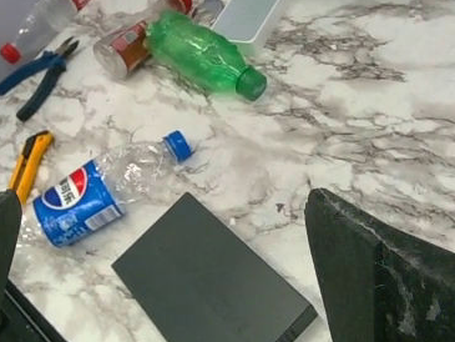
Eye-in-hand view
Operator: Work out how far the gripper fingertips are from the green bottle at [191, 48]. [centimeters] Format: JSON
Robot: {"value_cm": 41.2}
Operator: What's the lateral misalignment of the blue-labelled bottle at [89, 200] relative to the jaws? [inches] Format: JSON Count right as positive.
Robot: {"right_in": -3.3}
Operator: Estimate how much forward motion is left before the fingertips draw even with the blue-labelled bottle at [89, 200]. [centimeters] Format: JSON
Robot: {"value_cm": 18.6}
